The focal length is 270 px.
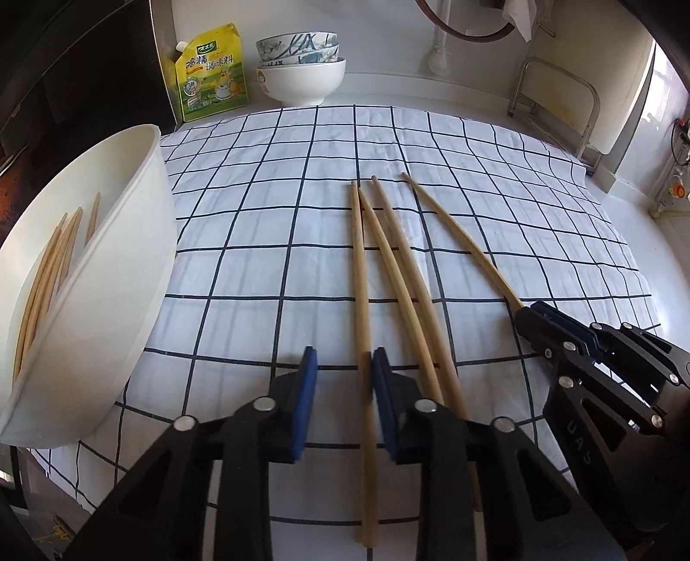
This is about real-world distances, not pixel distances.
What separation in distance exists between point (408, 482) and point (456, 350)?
0.241ft

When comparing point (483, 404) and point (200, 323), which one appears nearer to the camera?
point (483, 404)

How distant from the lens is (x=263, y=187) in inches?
8.08

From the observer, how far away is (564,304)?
0.482ft

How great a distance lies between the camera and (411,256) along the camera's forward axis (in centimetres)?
16.1

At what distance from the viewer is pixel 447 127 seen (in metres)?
0.27

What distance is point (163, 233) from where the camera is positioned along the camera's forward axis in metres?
0.13

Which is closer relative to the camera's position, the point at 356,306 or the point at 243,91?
the point at 356,306

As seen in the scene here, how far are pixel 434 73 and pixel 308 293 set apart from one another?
1.639 feet

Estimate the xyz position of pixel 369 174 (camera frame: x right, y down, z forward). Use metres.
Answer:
(0.022, -0.101, 0.216)

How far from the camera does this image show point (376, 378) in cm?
10.6

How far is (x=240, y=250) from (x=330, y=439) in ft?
0.42

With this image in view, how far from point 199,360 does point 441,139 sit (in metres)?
0.33

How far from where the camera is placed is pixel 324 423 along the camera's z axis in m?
0.11

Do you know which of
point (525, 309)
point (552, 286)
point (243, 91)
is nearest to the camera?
point (525, 309)

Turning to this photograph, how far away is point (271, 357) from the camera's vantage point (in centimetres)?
12.8

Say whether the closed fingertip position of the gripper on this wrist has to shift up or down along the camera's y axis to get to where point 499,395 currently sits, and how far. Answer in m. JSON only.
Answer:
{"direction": "down", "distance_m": 0.022}

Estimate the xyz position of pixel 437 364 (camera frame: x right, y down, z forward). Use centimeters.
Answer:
(4.8, 3.8, 12.7)

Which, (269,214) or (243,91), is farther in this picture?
(243,91)

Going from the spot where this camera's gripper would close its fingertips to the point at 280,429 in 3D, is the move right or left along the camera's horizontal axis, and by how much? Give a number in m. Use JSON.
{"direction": "left", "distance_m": 0.019}

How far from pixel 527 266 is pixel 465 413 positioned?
124mm

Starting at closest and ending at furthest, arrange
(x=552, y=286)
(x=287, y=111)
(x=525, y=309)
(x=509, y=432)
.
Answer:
(x=509, y=432), (x=525, y=309), (x=552, y=286), (x=287, y=111)

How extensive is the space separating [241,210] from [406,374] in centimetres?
16.6

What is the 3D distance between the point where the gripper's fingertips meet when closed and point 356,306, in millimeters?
30

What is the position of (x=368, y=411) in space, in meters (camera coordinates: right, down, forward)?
(0.011, 0.057, 0.114)

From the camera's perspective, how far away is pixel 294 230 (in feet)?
0.58

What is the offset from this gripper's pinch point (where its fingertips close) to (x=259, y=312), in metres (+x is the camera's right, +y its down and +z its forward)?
(-0.047, -0.022, 0.011)
